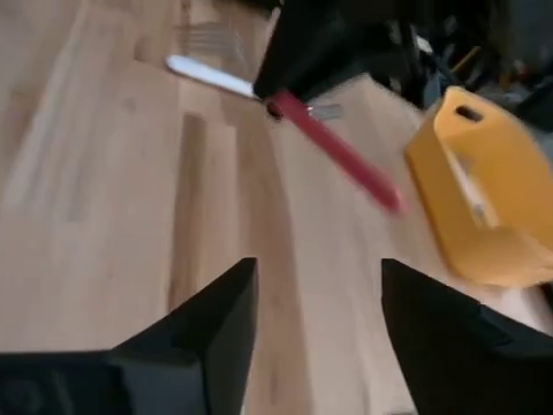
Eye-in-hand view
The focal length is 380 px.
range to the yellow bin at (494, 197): 449 mm
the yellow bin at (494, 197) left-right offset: right by 239 mm
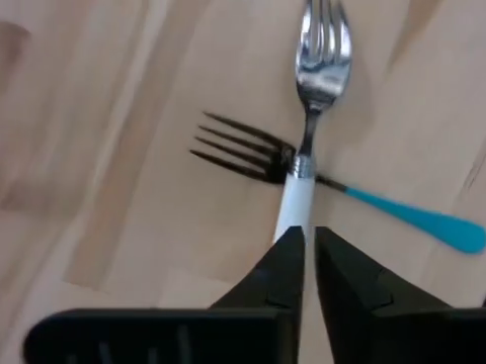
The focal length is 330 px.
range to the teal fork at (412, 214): 177 mm
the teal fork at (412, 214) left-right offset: right by 60 mm
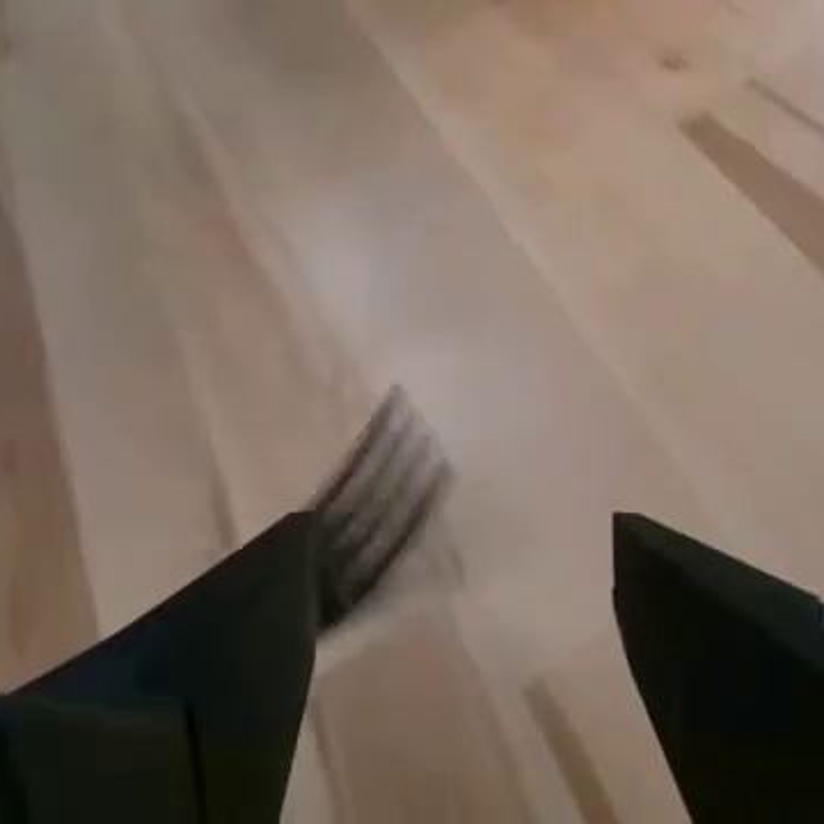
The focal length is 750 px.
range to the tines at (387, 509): 165 mm
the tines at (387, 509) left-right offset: left by 14 mm
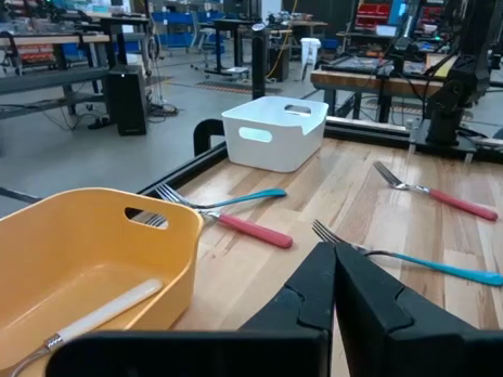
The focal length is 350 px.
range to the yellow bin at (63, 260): 306 mm
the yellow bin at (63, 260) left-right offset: left by 222 mm
